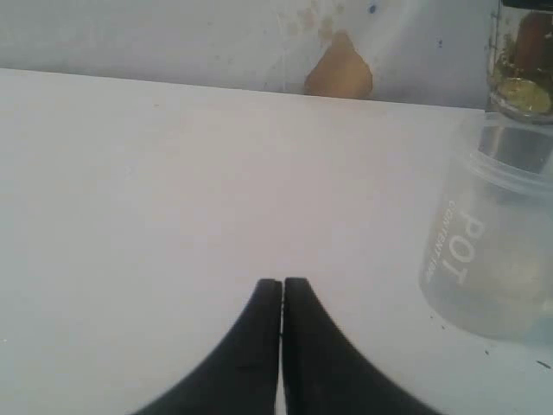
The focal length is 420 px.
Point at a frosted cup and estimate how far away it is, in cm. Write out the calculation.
Position in the image: (486, 277)
Endpoints: (486, 114), (486, 335)
Span in the image = 335 - 114 = 221 px
Actual span ~ 16.2 cm
Distance from the camera = focal length * actual span / span in the image = 420 * 16.2 / 221 = 30.8 cm
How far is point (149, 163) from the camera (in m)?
0.486
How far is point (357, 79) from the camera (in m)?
0.709
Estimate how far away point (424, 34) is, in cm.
66.3
